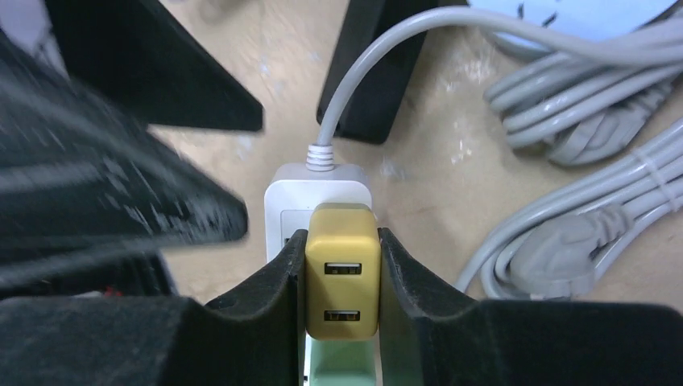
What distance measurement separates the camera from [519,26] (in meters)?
0.15

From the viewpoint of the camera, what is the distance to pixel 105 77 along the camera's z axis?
0.444ft

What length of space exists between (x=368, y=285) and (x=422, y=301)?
4.6 centimetres

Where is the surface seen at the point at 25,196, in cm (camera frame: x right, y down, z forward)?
(-7.0, 0.0, 7.5)

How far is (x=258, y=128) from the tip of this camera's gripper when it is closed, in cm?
6.2

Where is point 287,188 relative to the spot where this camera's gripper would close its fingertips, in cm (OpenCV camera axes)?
(-2.6, -2.0, 0.7)

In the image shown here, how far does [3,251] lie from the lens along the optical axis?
0.08 meters

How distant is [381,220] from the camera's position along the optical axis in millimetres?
242

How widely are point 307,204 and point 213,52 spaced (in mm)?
223

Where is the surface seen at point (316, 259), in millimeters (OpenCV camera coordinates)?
(-11, 20, 115)

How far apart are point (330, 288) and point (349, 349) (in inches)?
1.17

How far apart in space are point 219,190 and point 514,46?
170mm

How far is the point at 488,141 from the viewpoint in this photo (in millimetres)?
209

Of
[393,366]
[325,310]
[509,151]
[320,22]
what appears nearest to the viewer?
[393,366]

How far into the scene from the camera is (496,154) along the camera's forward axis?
20.7cm

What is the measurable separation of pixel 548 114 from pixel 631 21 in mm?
52

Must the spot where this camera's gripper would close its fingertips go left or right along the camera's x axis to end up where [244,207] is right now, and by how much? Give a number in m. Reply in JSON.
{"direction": "left", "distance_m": 0.026}

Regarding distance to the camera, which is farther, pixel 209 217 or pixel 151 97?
pixel 151 97

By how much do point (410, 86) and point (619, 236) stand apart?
143mm

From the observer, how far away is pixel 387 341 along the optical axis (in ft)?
0.32

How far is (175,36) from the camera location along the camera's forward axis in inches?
5.19

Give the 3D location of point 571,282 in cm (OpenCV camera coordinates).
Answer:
(9.7, 3.7, 15.1)

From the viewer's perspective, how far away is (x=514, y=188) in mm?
204

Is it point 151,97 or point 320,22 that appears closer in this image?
point 151,97

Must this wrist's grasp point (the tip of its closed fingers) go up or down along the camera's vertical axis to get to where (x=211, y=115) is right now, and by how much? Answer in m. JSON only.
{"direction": "up", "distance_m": 0.051}

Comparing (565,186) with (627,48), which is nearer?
(627,48)

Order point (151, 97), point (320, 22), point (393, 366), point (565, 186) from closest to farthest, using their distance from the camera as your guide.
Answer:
point (393, 366) → point (151, 97) → point (565, 186) → point (320, 22)
